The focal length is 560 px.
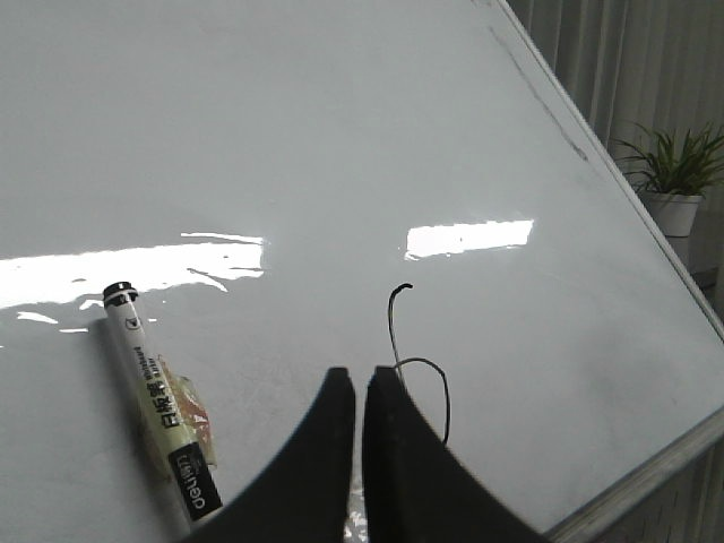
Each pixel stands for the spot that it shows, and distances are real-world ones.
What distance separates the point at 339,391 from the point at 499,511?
3.8 centimetres

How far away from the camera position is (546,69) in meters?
0.719

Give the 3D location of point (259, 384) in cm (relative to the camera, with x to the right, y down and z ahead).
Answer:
(-5.4, 7.1, 29.2)

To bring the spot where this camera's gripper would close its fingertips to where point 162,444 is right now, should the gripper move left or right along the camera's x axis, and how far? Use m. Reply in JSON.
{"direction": "left", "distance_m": 0.083}

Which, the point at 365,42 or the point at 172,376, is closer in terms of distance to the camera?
the point at 172,376

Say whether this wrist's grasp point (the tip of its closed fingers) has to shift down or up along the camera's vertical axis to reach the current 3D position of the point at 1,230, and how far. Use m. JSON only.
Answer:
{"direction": "up", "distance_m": 0.042}

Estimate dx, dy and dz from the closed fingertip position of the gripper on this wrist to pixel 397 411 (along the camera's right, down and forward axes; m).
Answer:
(0.006, -0.006, -0.023)

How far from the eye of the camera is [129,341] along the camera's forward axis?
24.7 cm

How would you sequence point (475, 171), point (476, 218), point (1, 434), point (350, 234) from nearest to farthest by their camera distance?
point (1, 434), point (350, 234), point (476, 218), point (475, 171)

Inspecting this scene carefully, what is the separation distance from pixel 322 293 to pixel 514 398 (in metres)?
0.155

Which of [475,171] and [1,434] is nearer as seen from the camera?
[1,434]

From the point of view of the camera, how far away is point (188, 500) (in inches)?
8.94

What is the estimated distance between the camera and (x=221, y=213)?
335mm

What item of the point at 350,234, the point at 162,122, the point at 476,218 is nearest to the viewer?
the point at 162,122

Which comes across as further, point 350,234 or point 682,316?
point 682,316

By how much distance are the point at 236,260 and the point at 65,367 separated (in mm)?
105

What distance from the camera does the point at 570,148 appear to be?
63.1 cm

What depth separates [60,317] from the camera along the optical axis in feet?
0.847

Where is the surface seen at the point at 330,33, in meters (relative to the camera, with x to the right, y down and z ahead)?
(-0.028, -0.190, 0.494)

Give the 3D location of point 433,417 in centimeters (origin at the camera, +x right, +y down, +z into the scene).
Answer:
(4.3, 10.3, 34.2)

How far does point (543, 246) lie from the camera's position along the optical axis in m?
0.498

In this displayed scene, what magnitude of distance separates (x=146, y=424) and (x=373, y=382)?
0.173m

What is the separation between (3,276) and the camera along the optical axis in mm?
254

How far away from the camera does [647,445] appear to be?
0.444 m

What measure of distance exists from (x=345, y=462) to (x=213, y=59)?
0.373 m

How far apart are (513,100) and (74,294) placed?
497 millimetres

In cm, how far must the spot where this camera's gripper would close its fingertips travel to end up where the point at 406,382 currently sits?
23.5
